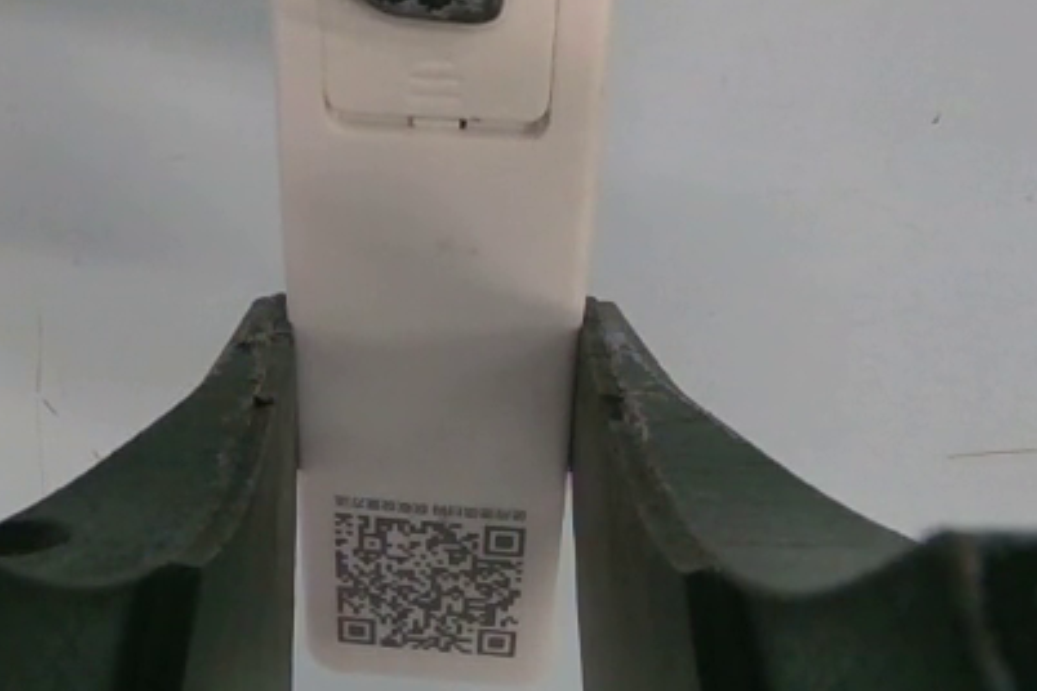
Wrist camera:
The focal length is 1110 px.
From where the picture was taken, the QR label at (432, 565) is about 15 cm away.
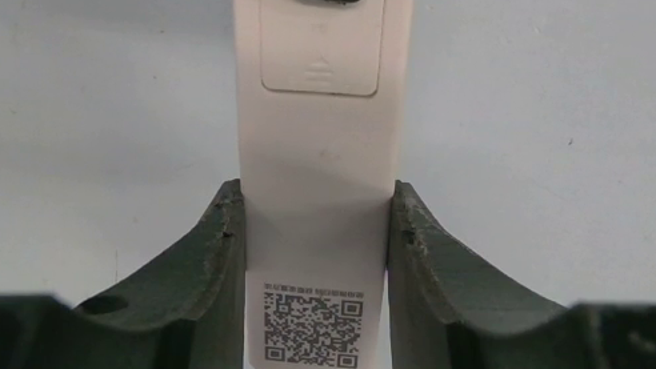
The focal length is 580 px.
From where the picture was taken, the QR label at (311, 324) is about 15 cm away.
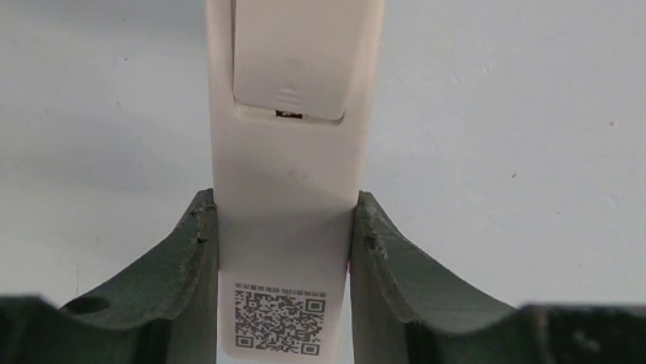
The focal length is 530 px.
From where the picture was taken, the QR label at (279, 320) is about 15 cm away.
